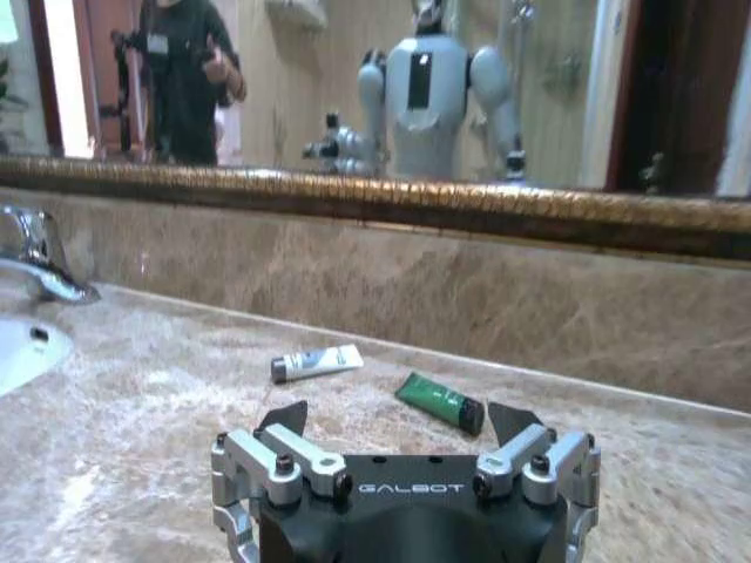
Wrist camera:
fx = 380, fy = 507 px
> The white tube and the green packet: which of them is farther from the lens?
white tube
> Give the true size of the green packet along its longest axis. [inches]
3.5
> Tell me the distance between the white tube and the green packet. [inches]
6.0
